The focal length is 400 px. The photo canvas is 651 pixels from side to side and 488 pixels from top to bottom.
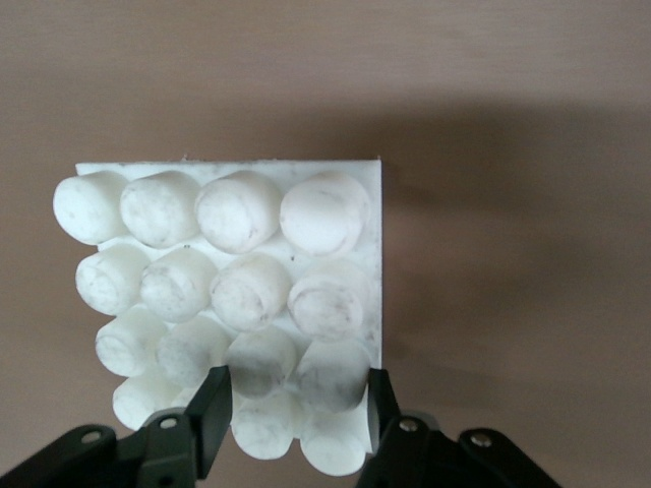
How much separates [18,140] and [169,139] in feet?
0.271

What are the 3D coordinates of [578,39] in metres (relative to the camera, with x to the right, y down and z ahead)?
(0.072, -0.059, 0.112)

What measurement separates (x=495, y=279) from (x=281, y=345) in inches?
3.30

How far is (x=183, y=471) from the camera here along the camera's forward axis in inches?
3.54

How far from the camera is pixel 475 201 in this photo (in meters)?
0.134

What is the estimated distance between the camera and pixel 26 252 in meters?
0.205

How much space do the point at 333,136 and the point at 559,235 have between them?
8.4cm

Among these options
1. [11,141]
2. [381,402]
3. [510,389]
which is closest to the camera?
[381,402]

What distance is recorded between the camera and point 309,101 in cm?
13.8

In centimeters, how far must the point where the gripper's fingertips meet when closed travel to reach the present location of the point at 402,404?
4.5

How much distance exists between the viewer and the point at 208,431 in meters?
0.125

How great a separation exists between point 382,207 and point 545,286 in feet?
0.208

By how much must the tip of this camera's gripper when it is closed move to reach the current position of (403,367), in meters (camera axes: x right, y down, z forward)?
(0.042, -0.008, 0.001)

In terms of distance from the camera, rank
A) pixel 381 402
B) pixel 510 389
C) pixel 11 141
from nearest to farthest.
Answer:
pixel 381 402 < pixel 510 389 < pixel 11 141

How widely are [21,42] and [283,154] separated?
12.2 centimetres

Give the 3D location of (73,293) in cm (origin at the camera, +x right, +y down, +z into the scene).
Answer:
(-13.4, 2.5, 20.6)

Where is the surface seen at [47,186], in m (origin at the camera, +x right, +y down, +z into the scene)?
(-0.134, -0.028, 0.186)

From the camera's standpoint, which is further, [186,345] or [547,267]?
[186,345]

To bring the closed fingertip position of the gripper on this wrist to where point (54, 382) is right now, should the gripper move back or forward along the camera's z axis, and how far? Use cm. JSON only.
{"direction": "forward", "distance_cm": 7.4}

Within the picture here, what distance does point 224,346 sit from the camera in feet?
0.531

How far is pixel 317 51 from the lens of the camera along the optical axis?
0.132m

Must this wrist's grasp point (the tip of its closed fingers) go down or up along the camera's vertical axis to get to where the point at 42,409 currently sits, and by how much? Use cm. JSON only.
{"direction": "down", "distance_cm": 4.6}

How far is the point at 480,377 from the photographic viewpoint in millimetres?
157

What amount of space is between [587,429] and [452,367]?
5.6 cm

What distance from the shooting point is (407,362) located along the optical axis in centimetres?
16.4

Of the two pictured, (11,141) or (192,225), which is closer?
(192,225)

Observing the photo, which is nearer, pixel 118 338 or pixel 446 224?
pixel 446 224
